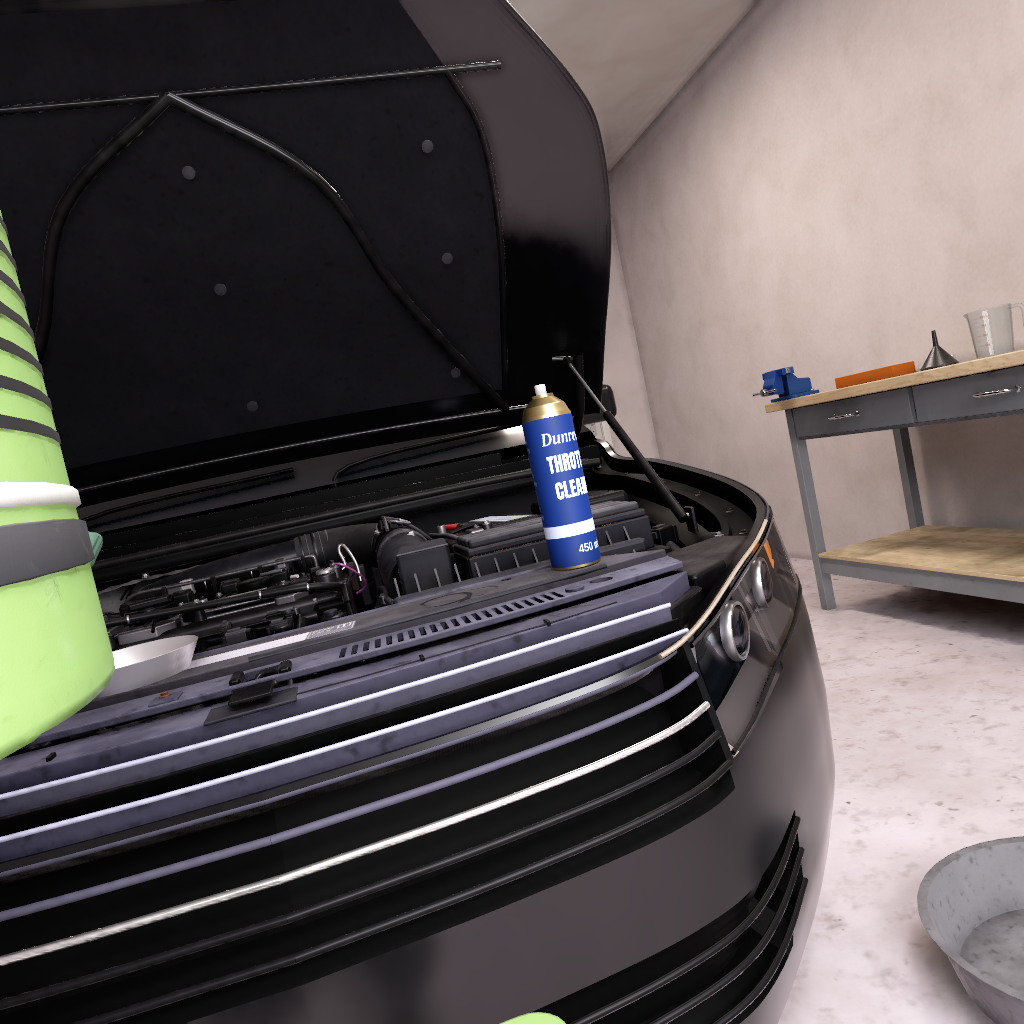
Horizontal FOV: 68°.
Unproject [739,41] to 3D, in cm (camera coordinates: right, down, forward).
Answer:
(115.1, -238.1, 386.2)

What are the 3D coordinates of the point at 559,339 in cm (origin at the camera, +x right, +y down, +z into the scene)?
(11.0, -39.9, 176.6)

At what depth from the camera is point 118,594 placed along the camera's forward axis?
59.18 inches

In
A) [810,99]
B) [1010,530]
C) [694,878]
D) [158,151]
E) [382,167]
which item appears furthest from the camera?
[810,99]

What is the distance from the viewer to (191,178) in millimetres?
1417

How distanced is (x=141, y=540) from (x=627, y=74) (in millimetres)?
3735

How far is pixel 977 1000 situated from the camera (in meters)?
1.073

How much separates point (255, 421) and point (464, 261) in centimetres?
58.1

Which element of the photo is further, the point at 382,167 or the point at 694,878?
the point at 382,167

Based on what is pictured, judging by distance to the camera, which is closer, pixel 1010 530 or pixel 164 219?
pixel 164 219

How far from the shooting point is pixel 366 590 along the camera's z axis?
1.476 metres

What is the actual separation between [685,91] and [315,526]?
156.39 inches

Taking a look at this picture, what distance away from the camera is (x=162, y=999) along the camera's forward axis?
24.78 inches

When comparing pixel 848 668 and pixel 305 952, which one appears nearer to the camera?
pixel 305 952

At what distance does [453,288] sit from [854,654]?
6.192ft

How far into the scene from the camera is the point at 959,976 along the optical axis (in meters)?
1.101

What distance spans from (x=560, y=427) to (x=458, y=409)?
879mm

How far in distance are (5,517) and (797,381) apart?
3.171 metres

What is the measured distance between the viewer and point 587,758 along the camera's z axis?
2.612ft

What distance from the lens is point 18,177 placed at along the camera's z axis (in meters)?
1.330

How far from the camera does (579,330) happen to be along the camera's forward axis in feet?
5.776

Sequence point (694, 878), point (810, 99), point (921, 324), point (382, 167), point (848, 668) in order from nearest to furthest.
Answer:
1. point (694, 878)
2. point (382, 167)
3. point (848, 668)
4. point (921, 324)
5. point (810, 99)

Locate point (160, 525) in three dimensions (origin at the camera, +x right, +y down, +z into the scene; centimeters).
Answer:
(-79.3, 3.0, 172.1)
